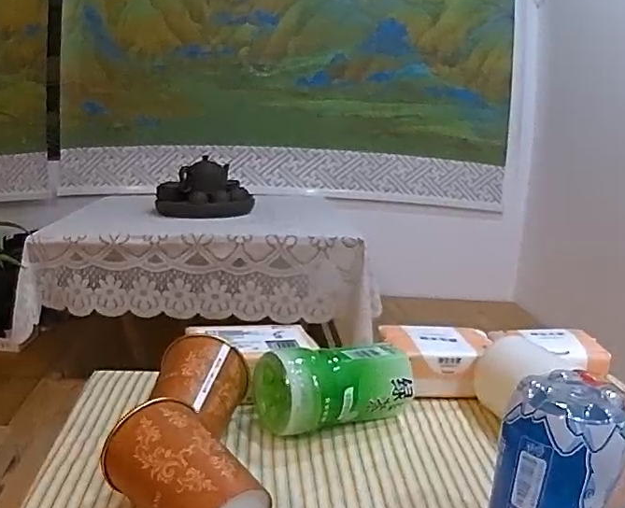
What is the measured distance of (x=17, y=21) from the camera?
1.601 metres

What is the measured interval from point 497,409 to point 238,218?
0.949 m

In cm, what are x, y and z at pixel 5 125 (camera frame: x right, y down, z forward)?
(-98.7, -45.9, 167.2)

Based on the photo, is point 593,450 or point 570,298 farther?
point 570,298

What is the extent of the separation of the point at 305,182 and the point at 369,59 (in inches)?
18.00

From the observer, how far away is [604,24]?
1416mm

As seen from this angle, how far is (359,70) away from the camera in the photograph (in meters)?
1.789

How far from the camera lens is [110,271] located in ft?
3.739

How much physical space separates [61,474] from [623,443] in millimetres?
351

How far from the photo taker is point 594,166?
4.979 feet

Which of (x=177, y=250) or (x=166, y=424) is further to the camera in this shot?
(x=177, y=250)

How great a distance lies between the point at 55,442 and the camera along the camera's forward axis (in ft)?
1.282

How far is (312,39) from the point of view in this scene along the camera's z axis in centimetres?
175.1

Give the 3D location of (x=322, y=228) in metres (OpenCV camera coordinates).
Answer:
(0.023, -0.057, 1.276)

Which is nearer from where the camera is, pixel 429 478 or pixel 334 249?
pixel 429 478

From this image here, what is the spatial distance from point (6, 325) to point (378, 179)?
1.213m

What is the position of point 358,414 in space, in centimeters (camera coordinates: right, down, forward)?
(3.7, 12.5, 44.1)

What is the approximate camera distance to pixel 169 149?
1.780 metres

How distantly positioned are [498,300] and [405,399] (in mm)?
1656

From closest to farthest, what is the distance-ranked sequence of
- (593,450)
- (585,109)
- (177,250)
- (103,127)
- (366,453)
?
(593,450), (366,453), (177,250), (585,109), (103,127)

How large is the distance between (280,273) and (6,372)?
27.30 inches

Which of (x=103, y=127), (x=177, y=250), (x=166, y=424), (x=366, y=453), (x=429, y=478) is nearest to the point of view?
(x=166, y=424)

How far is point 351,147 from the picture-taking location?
184.5 centimetres
